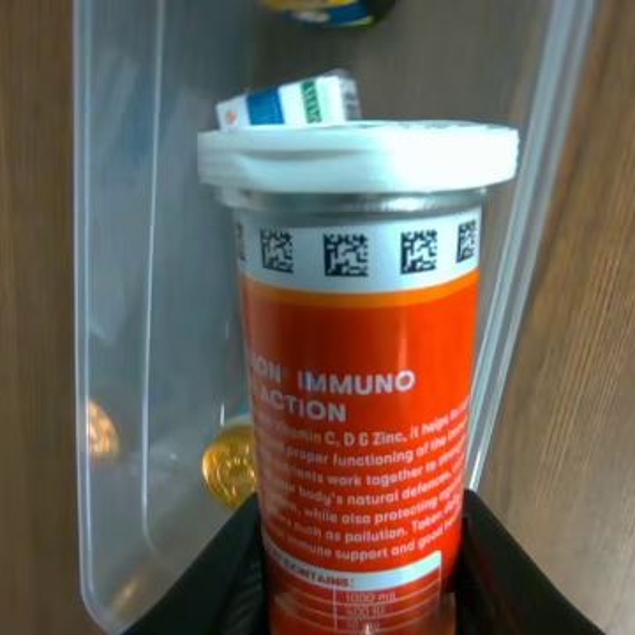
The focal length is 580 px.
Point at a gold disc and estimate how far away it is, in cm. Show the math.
Position in the image: (231, 468)
Edge pixels: (225, 421), (231, 506)
Apparent span = sqrt((231 - 225)^2 + (506 - 421)^2) = 85 px
True span: about 3.7 cm
Distance = focal length * true span / apparent span = 580 * 3.7 / 85 = 25.2 cm
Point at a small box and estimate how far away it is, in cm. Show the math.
Position in the image: (288, 103)
Edge pixels: (218, 111), (356, 94)
Apparent span = sqrt((356 - 218)^2 + (111 - 94)^2) = 139 px
True span: about 5.5 cm
Distance = focal length * true span / apparent span = 580 * 5.5 / 139 = 22.9 cm
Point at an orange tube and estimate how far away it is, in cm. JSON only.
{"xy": [358, 353], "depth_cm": 6.1}
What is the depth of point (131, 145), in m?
0.187
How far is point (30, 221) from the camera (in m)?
0.299
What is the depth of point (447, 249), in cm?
6.0
